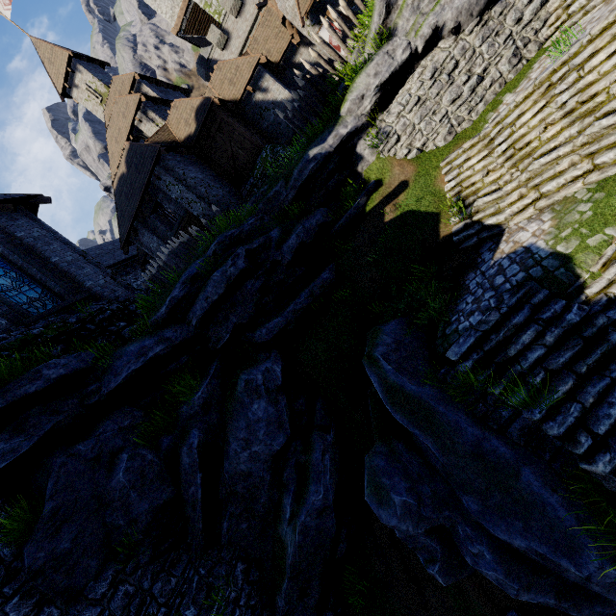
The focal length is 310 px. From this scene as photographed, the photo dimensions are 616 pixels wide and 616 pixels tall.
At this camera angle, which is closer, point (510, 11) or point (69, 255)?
point (510, 11)

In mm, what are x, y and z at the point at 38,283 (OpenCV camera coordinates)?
(-9874, -901, 11305)

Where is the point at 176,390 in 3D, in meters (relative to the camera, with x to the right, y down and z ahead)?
(-3.87, 2.42, 9.07)

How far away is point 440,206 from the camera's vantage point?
33.9ft

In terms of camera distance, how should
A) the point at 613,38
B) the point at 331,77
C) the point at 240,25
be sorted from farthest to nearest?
1. the point at 240,25
2. the point at 331,77
3. the point at 613,38

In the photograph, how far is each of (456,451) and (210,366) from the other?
7.17 metres

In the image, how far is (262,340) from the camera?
10.3 meters

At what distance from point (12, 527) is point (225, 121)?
19.2 meters

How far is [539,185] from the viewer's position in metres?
7.62

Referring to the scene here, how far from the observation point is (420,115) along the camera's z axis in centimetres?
1091

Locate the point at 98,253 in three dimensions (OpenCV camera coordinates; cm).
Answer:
(-1976, -513, 2908)

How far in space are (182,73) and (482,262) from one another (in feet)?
316

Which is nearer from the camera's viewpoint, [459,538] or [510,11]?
[459,538]

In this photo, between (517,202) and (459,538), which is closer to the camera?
(459,538)

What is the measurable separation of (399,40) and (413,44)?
57 cm

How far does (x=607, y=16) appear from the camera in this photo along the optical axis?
6.45m

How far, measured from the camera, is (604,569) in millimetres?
4098

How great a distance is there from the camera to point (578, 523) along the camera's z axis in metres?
4.44

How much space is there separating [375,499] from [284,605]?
466 cm

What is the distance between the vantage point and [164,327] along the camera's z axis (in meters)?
9.77

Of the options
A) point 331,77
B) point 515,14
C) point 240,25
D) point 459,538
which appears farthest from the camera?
point 240,25

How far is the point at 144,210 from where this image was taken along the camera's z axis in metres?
18.2

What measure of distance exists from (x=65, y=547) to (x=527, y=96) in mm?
15716
